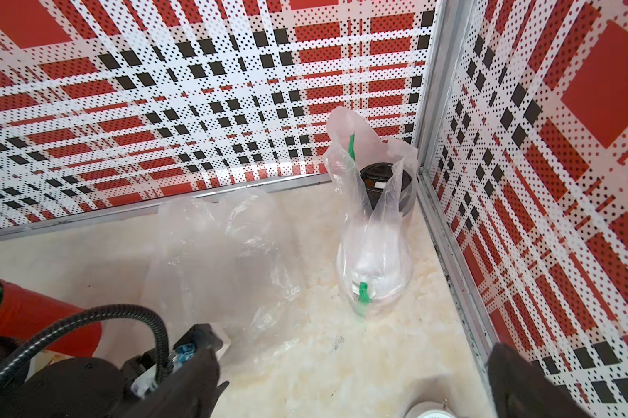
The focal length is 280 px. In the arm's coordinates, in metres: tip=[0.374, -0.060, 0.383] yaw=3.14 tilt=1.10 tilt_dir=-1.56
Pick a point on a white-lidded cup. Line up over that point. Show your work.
White-lidded cup: at (376, 274)
Spot straight below the gripper: (355, 413)
Gap right in the image ≈ 0.025 m
Gap up in the image ≈ 0.102 m
Image right, in the arm's axes = (cos(yaw), sin(yaw)) = (cos(3.14), sin(3.14)) = (-1.000, 0.002)
Image up, in the arm's axes = (-sin(yaw), cos(yaw)) = (-0.002, -1.000)
Move = gap right × image right + gap up × image up = 0.025 × (-1.000, 0.002) + 0.102 × (-0.002, -1.000) = (-0.025, -0.102) m
New position = tip + move = (0.374, -0.060) + (-0.025, -0.102) = (0.349, -0.162) m
Length of the move = √((-0.025)² + (-0.102)²) = 0.105 m
Lined up before the move (within 0.02 m)? 0.105 ≥ 0.02, so no
